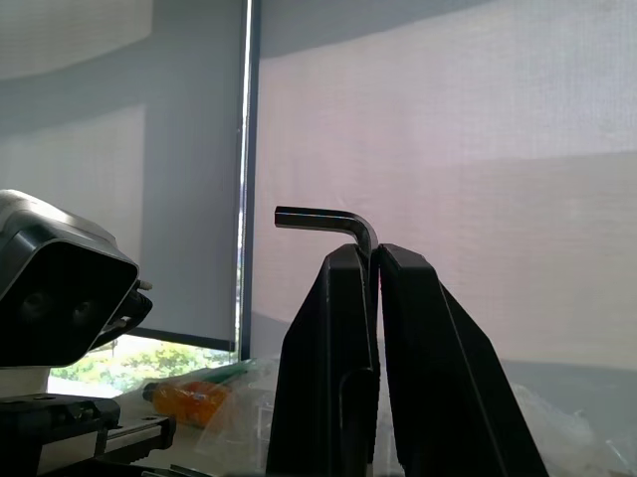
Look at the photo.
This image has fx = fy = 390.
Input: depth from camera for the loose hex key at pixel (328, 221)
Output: 10.5cm.
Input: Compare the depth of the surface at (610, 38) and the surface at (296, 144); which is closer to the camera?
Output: The surface at (610, 38).
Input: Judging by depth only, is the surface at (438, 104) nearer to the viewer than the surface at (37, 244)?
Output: No.
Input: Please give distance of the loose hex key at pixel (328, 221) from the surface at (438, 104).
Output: 66.3cm.
